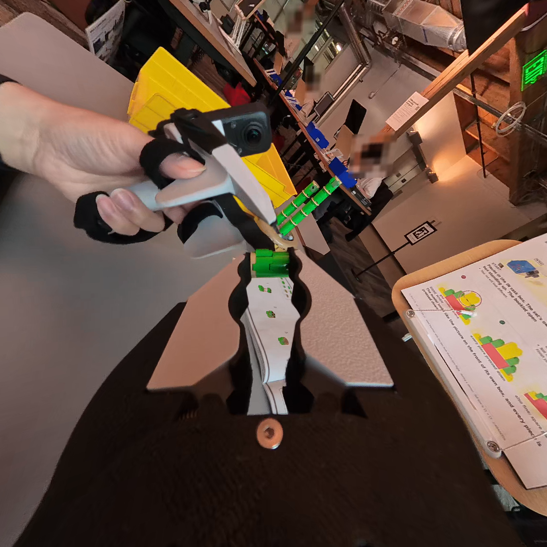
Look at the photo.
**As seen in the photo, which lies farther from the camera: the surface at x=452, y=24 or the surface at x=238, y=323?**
surface at x=452, y=24

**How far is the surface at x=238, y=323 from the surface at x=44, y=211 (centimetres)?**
25.4

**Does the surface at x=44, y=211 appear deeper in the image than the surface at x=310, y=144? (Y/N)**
N

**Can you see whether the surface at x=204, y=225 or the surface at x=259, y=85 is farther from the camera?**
surface at x=259, y=85

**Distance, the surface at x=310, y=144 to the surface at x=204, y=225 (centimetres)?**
304.9

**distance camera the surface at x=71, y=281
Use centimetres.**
19.9

